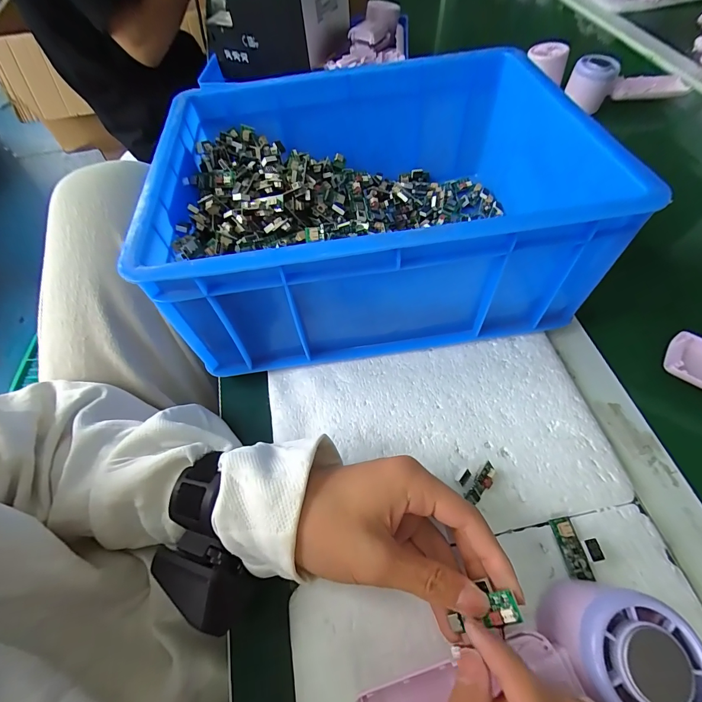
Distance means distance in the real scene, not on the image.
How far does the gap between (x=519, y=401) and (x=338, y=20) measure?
2.006ft

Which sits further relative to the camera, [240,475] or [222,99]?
[222,99]

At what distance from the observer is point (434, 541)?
0.221 metres

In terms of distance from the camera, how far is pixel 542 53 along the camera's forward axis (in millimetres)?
508

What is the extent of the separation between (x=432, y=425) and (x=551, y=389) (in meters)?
0.104

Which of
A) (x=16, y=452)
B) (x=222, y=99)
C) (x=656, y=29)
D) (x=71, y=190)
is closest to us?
(x=16, y=452)

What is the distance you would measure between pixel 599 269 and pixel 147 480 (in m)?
0.349

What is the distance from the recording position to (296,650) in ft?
0.723

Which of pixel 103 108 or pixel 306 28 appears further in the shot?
pixel 103 108

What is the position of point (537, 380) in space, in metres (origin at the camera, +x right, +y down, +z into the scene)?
(0.156, 0.024, 0.295)

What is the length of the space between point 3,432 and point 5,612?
10.7cm

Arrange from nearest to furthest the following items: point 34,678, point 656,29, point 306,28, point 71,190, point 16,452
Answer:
point 34,678 < point 16,452 < point 71,190 < point 306,28 < point 656,29

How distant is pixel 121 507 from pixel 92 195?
0.246 m

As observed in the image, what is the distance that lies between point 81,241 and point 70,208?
2.7cm

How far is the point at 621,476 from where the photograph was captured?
0.255 metres

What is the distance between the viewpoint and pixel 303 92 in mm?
344

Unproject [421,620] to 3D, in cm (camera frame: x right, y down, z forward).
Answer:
(4.3, 16.4, 21.6)

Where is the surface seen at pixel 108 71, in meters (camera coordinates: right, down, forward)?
(-0.440, -0.506, 0.642)

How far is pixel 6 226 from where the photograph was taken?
1.339m

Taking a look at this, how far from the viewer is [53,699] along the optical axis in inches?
6.89

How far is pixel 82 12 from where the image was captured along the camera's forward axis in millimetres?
577

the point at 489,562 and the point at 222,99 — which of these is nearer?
the point at 489,562

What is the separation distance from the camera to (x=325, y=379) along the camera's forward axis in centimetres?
30.7
